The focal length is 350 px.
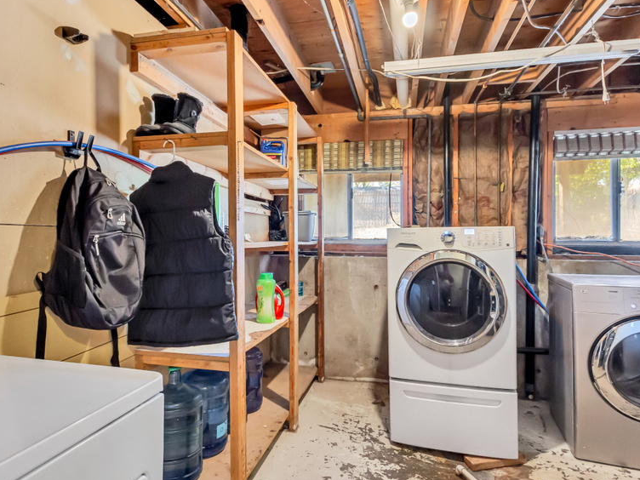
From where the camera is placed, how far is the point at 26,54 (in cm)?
102

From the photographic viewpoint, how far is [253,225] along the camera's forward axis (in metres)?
2.65

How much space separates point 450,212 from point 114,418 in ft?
8.78

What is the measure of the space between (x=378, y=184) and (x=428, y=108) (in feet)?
2.38

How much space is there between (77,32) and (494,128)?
2.80 m

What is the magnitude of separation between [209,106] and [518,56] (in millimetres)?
1636

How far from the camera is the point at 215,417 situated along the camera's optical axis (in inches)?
67.7

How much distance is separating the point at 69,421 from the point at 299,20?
228 centimetres

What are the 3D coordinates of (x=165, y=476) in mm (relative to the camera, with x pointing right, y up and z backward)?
(-645, -978, -1450)

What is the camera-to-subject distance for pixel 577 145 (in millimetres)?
2814

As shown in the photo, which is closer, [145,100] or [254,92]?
[145,100]

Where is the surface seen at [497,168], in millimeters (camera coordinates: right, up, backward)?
(1382, 567, -2851)

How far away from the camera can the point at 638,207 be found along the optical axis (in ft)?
9.10

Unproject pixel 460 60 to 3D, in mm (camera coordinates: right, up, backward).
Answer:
(719, 929, -1857)

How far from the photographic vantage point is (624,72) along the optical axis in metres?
2.76

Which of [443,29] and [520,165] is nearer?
[443,29]

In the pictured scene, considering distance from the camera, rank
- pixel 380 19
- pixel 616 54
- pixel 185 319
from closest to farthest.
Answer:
pixel 185 319, pixel 616 54, pixel 380 19

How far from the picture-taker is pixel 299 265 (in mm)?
3108

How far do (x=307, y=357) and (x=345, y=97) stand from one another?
2.31 m

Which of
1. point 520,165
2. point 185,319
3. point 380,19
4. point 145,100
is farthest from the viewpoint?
point 520,165

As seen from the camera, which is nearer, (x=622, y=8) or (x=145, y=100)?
(x=145, y=100)

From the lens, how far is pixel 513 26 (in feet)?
7.55

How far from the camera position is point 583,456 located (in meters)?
1.98
